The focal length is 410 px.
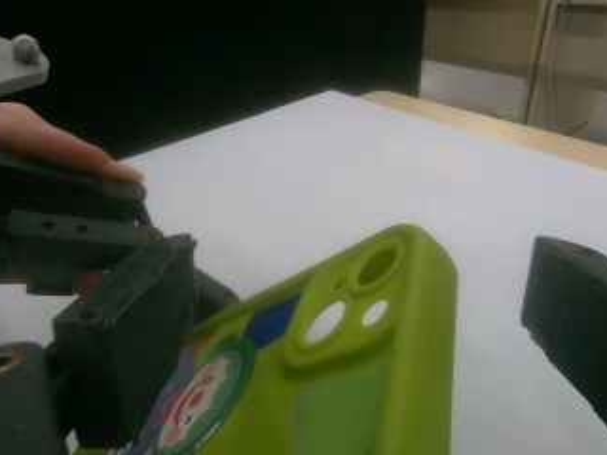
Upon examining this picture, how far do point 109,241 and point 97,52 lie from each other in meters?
0.930

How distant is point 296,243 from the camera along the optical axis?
313 mm

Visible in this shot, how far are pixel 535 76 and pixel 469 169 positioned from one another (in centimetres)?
147.4

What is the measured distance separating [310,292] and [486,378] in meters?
0.138

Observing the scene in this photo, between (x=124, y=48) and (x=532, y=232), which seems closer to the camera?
(x=532, y=232)

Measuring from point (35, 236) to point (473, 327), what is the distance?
212mm

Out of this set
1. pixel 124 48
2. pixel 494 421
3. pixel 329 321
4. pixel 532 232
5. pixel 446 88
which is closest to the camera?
pixel 329 321

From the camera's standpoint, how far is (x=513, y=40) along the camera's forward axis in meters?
1.539

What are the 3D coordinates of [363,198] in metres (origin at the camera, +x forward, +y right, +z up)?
(0.355, 0.052, 0.025)

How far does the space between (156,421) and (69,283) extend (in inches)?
2.63

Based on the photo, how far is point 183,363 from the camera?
15.0 cm

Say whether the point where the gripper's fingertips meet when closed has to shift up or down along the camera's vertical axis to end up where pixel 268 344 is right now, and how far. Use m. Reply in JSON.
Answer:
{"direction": "down", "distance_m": 0.025}

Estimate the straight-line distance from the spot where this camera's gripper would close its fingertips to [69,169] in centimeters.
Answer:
11.1

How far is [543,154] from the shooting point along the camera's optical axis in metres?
0.381

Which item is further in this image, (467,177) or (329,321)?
(467,177)

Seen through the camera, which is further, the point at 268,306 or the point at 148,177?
the point at 148,177

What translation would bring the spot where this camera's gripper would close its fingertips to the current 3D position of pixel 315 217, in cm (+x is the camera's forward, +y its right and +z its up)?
(22.7, -0.3, 1.5)

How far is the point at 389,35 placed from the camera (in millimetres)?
1374

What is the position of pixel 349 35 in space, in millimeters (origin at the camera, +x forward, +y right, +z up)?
(1460, 167, 687)

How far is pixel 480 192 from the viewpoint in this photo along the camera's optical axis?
342 millimetres

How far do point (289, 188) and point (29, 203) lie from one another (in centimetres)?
25.0

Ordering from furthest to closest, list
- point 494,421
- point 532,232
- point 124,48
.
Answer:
point 124,48
point 532,232
point 494,421

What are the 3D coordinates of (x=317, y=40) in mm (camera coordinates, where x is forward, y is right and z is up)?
(1414, 51, 643)

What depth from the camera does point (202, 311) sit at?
165mm

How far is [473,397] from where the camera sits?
0.195m

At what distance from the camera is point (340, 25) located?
1.460 metres

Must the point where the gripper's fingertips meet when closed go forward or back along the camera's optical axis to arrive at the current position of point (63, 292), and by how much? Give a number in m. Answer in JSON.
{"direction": "forward", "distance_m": 0.056}
